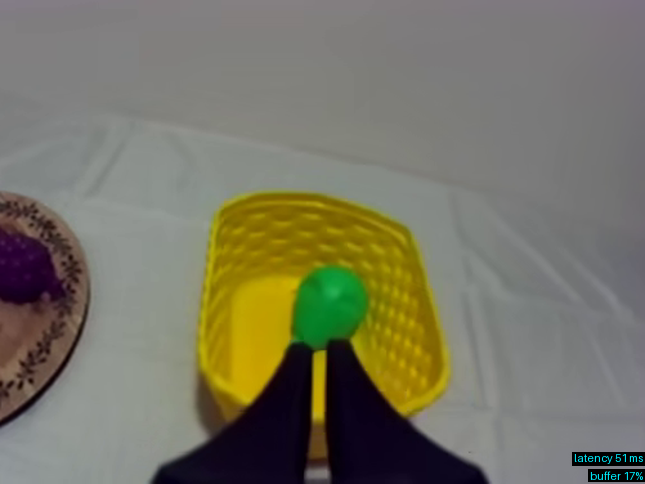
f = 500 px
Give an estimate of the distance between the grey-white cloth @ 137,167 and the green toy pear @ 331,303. about 30.9 centimetres
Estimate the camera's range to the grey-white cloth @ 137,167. about 57.0 centimetres
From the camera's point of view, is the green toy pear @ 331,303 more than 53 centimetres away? no
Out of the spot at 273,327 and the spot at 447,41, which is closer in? the spot at 273,327
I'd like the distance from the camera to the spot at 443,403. about 43.2 centimetres
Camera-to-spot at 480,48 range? about 57.0 centimetres
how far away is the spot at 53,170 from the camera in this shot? about 53.6 centimetres
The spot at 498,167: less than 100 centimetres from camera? yes
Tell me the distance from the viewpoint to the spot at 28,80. about 61.7 centimetres
